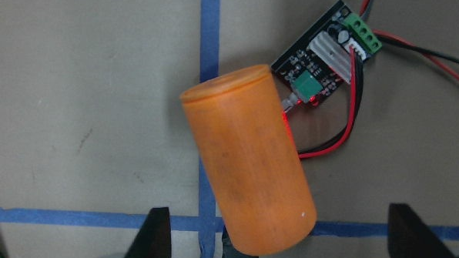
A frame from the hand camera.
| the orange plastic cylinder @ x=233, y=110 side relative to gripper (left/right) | Left. |
